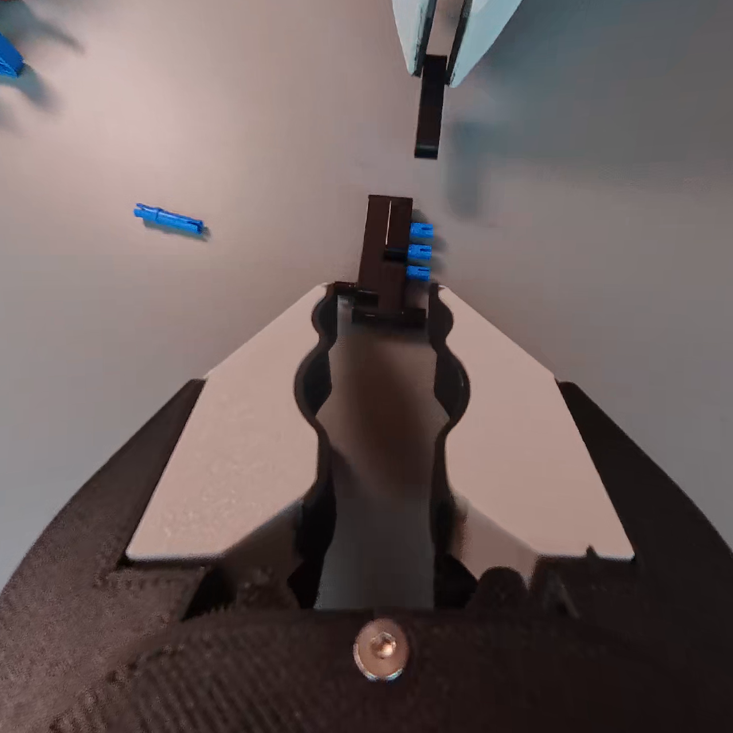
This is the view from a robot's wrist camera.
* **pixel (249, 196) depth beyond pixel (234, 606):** 9.9 cm
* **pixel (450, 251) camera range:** 16.0 cm
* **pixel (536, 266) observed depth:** 15.7 cm
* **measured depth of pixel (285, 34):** 17.8 cm
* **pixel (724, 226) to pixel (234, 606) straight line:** 19.0 cm
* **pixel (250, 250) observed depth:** 16.4 cm
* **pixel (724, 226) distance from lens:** 15.6 cm
